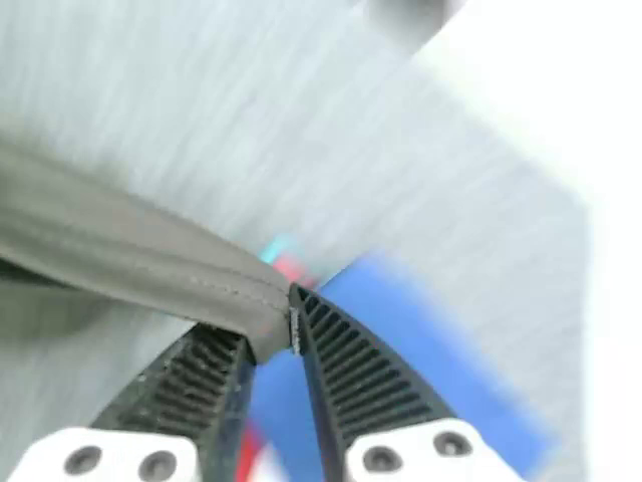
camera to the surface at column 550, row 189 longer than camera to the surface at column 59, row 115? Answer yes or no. yes
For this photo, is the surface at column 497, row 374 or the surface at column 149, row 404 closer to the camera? surface at column 149, row 404
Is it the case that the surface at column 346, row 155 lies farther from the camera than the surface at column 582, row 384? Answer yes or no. no
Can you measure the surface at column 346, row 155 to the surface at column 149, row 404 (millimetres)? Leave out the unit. 306
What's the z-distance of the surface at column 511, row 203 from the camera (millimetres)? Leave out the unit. 462
